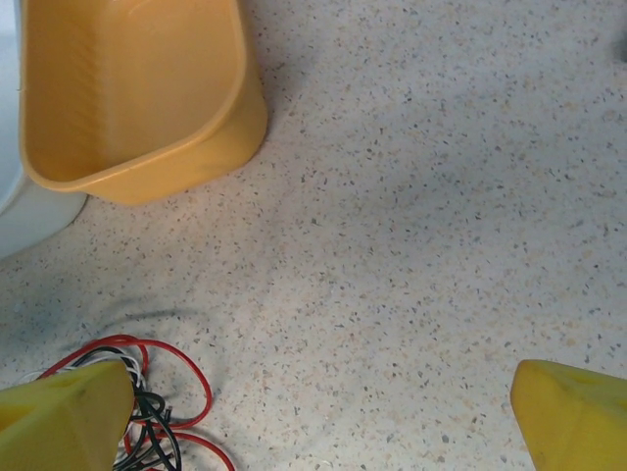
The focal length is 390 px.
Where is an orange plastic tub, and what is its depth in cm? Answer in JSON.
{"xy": [142, 105], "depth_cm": 31.4}
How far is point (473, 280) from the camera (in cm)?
21.4
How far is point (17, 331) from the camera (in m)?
0.298
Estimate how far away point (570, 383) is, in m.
0.076
